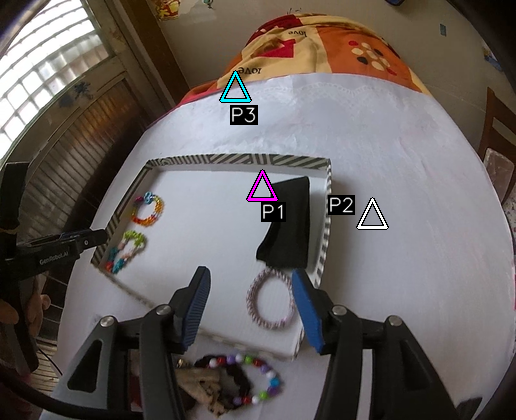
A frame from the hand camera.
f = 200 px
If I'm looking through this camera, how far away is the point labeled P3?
approx. 36.1 cm
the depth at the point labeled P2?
approx. 21.2 cm
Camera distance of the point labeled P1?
approx. 27.5 cm
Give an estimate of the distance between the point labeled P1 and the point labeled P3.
approx. 26.4 cm
